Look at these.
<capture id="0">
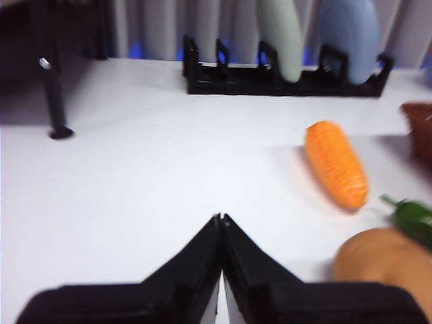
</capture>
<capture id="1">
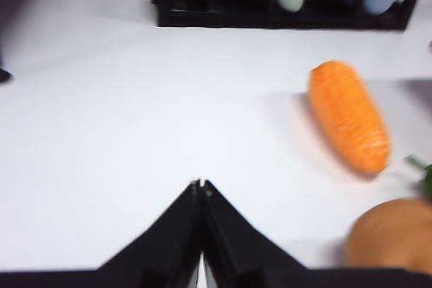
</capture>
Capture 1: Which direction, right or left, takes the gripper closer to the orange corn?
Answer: Right
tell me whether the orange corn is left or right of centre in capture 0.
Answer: Right
